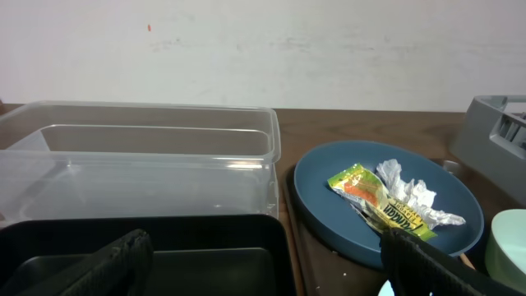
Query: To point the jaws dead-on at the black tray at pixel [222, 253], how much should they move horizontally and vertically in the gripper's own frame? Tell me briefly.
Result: Go 1.7 inches left and 5.8 inches down.
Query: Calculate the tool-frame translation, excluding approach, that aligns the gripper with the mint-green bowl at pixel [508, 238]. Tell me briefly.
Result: Move 10.3 inches right and 5.5 inches down.
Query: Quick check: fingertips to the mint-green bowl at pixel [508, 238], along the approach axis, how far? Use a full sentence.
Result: In the gripper's forward direction, the gap from the tips to the mint-green bowl at pixel [508, 238] measures 5.6 inches.
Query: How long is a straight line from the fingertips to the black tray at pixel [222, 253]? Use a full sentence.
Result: The black tray at pixel [222, 253] lies roughly 7.9 inches from the fingertips.
